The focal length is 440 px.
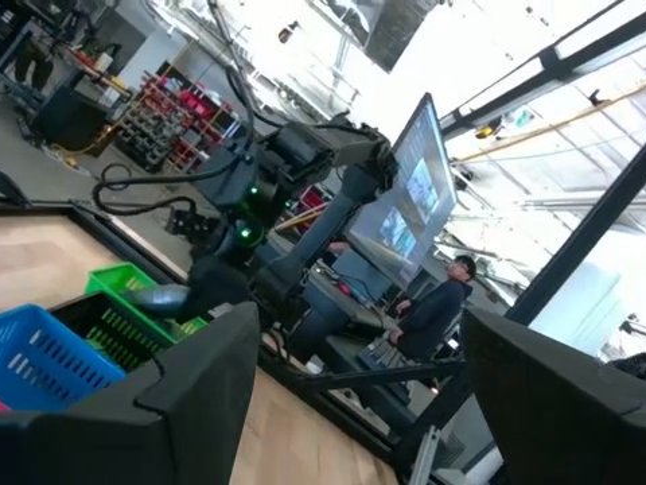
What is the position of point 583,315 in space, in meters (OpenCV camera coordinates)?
(2.060, 0.581, 3.429)

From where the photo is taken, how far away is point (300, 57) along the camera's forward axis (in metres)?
4.57

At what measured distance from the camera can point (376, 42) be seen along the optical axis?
399.2 cm

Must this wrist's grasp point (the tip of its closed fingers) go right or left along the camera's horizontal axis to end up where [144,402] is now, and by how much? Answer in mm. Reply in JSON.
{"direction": "left", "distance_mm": 34}

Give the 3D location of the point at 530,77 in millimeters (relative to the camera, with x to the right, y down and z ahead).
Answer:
(1101, -873, 2307)

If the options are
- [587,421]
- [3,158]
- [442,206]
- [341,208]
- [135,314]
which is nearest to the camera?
[587,421]

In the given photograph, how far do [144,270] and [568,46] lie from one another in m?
2.07

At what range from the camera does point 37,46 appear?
3523mm

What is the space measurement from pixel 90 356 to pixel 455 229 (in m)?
4.63

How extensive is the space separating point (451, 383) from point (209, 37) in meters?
4.53

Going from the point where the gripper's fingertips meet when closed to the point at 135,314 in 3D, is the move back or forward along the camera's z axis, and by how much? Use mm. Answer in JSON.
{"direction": "forward", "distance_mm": 362}

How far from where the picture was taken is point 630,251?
3499 millimetres

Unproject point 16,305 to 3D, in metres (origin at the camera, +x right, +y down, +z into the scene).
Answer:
(-0.312, 0.064, 0.438)

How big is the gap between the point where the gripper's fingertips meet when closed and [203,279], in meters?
0.42

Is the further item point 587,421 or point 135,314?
point 135,314

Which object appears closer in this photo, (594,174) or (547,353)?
(547,353)

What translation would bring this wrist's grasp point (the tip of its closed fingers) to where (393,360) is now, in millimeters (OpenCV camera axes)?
(171, 282, 1007)

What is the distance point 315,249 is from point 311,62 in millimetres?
4253

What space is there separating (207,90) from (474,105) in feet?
8.96

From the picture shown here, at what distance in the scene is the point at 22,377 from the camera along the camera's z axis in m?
0.35

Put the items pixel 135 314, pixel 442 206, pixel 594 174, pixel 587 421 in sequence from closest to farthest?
pixel 587 421 < pixel 135 314 < pixel 442 206 < pixel 594 174

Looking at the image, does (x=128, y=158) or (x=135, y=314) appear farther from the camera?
(x=128, y=158)

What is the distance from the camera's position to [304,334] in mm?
1044

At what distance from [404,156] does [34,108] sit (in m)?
3.62

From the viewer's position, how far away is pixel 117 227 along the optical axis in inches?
30.96

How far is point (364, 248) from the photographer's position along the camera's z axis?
4.009 feet

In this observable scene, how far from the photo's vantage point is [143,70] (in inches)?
174.28
